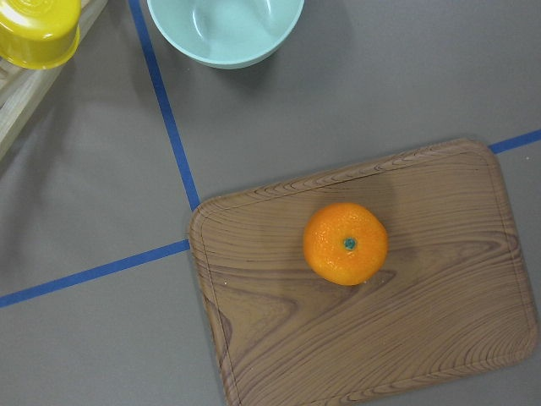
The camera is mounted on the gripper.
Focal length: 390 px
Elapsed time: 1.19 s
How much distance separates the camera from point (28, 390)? 37.6 centimetres
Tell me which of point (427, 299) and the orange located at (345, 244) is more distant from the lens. Point (427, 299)
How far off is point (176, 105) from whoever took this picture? 38.8 centimetres
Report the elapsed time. 1.19 s
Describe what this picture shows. An orange citrus fruit sits on a wood-grain tray on a grey surface marked with blue lines, with part of a light teal bowl and a shiny yellow object at the top edge.
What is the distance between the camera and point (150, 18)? 38.9 centimetres
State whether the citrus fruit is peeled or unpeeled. Unpeeled
